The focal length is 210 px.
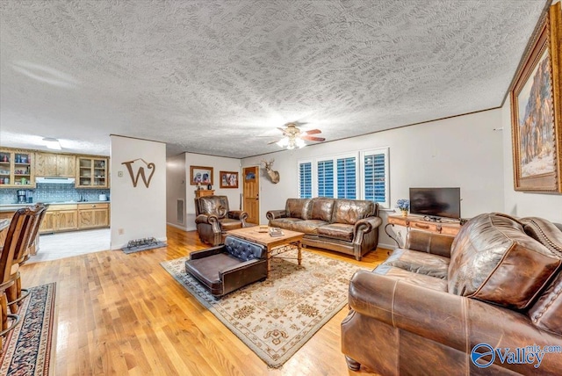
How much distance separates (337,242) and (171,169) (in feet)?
19.4

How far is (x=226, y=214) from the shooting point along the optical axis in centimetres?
543

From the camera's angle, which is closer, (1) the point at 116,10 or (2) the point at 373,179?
(1) the point at 116,10

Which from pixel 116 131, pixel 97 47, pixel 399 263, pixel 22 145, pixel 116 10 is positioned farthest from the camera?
pixel 22 145

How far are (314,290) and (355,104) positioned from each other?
8.22ft

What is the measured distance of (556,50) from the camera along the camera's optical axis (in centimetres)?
127

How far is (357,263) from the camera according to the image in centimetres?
348

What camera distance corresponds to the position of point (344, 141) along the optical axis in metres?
4.88

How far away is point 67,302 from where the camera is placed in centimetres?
231

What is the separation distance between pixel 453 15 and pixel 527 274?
1595 millimetres

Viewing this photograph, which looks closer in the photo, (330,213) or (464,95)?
(464,95)

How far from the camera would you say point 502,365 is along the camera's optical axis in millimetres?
922

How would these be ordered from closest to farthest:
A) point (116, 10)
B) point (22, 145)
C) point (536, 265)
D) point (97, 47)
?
point (536, 265), point (116, 10), point (97, 47), point (22, 145)

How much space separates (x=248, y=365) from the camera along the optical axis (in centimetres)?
148

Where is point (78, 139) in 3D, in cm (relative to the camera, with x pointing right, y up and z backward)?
(-446, 107, -458)

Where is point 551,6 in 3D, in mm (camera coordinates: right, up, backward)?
(1648, 1103, -1264)

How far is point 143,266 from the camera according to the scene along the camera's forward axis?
3.38 metres

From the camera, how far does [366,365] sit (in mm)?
1341

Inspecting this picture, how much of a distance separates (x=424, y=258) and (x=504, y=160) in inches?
87.9

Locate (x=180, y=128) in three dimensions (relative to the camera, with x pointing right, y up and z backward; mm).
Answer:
(-1886, 1112, -3896)

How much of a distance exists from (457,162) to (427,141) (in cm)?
58

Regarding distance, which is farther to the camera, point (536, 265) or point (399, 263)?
point (399, 263)

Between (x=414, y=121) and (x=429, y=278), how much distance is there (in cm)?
297
